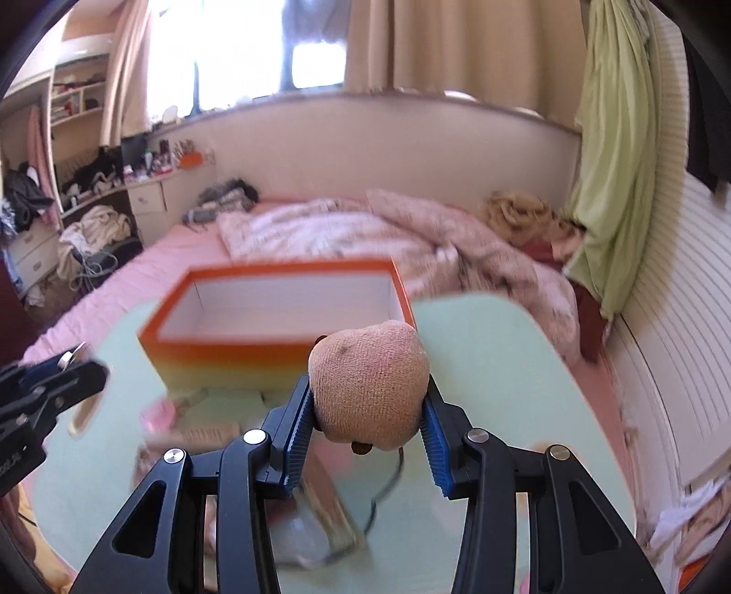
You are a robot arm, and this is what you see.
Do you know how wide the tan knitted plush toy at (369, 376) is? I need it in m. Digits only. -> 0.043
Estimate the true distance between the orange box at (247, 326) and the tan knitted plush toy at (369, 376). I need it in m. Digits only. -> 0.247
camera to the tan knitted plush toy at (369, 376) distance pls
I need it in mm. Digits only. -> 96
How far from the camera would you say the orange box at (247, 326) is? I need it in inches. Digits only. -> 11.8
